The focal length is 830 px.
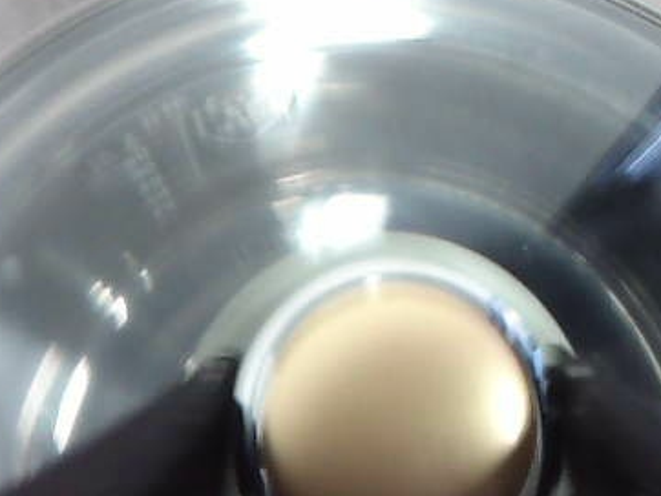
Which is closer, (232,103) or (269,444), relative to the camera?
(269,444)

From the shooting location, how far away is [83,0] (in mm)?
363

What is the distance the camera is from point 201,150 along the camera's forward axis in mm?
208

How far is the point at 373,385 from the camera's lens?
0.116 m

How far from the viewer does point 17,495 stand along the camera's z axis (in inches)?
3.57

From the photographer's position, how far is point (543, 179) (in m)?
0.197

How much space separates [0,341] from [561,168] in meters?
0.139

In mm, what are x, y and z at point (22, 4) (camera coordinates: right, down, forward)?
(-132, -105, 365)

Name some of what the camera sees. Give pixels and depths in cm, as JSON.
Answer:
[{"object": "knob", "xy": [398, 427], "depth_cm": 11.4}]

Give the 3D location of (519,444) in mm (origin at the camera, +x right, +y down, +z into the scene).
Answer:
(26, 27, 113)

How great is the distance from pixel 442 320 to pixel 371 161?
9.6 centimetres

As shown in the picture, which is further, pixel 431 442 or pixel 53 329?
pixel 53 329

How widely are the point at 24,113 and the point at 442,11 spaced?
9.9cm

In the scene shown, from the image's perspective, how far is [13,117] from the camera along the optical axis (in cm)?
19.5

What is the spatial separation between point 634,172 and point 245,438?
11.4cm

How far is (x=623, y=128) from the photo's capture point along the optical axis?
18.7cm

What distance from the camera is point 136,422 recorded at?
0.107 meters

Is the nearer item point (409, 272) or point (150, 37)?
point (409, 272)
